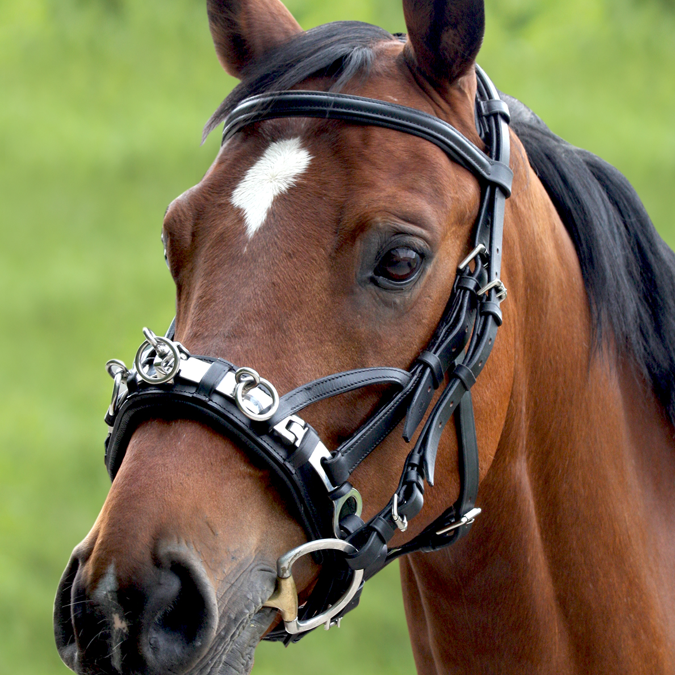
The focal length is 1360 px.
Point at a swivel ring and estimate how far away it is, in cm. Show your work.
Location: (157, 359)
Opposite edges: (150, 331), (159, 384)
Span in pixels = √((159 - 150)² + (384 - 331)²) = 54 px
True span ≈ 3.9 cm
Depth = focal length × true span / span in pixels = 1360 × 3.9 / 54 = 98.2 cm
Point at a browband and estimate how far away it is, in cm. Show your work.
Location: (380, 120)
Opposite edges: (238, 104), (507, 166)
Span in pixels = √((507 - 238)² + (166 - 104)²) = 276 px
True span ≈ 22.0 cm
Depth = focal length × true span / span in pixels = 1360 × 22.0 / 276 = 108.4 cm
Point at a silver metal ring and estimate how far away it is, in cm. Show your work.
Location: (288, 575)
Opposite edges: (296, 634), (327, 538)
Span in pixels = √((327 - 296)² + (634 - 538)²) = 101 px
True span ≈ 7.4 cm
Depth = focal length × true span / span in pixels = 1360 × 7.4 / 101 = 99.6 cm
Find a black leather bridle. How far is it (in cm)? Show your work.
Location: (409, 399)
Opposite edges: (268, 635), (477, 67)
Span in pixels = √((477 - 268)² + (635 - 67)²) = 605 px
True span ≈ 45.7 cm
Depth = focal length × true span / span in pixels = 1360 × 45.7 / 605 = 102.7 cm
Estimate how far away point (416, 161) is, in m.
1.063
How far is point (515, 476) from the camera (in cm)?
115.0
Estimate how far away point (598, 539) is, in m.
1.170
